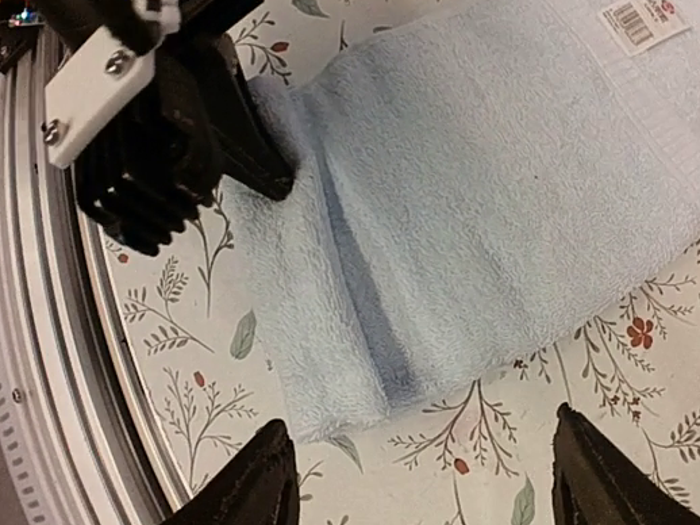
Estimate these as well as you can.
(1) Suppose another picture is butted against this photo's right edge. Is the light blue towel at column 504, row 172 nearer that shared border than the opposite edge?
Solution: yes
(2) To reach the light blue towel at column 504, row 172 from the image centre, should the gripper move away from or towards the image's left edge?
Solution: away from
